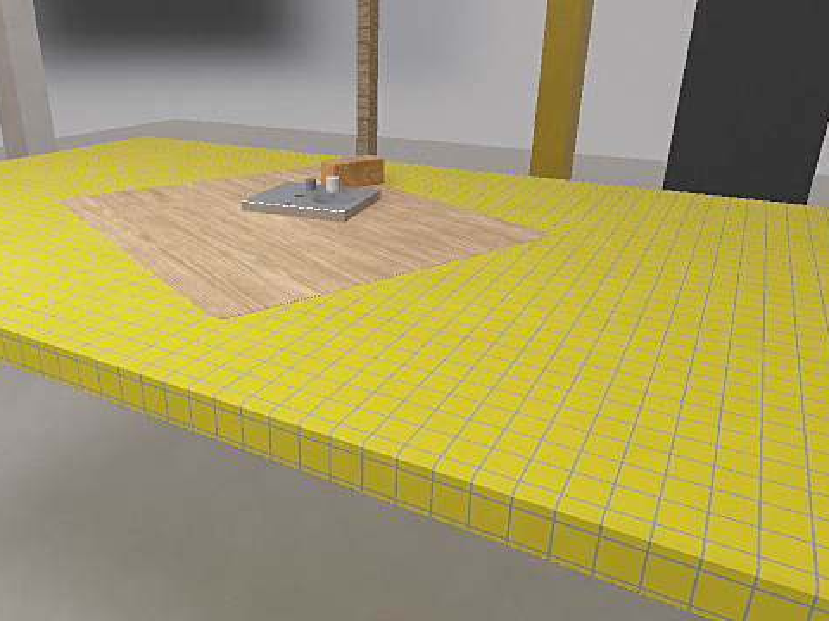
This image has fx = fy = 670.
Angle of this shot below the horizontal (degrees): 23
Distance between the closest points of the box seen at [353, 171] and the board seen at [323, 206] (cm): 1.9
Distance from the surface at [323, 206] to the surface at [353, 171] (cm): 13.4
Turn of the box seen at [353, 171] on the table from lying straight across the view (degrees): 36
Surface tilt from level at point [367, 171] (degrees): 90
